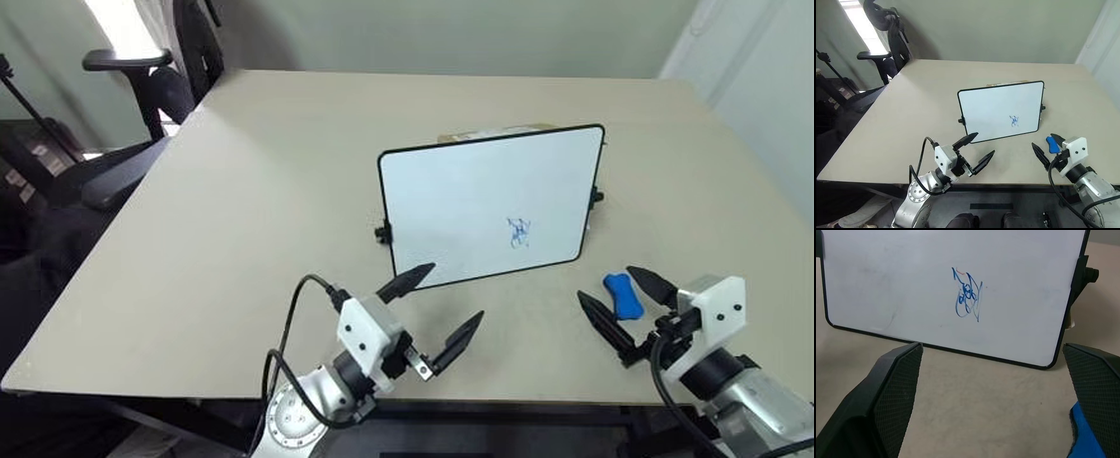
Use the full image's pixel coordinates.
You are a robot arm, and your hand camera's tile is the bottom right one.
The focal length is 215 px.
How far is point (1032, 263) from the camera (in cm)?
19.9
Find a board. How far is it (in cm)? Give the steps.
Pixel: (908, 268)
Endpoints: (822, 283), (1087, 283)
Size in pixels = 1087 - 822 = 265 px
Real size ≈ 29.4 cm
Distance from the camera = focal length · real size / size in pixels = 215 · 29.4 / 265 = 23.9 cm
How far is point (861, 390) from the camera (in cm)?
6.0
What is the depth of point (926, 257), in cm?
21.9
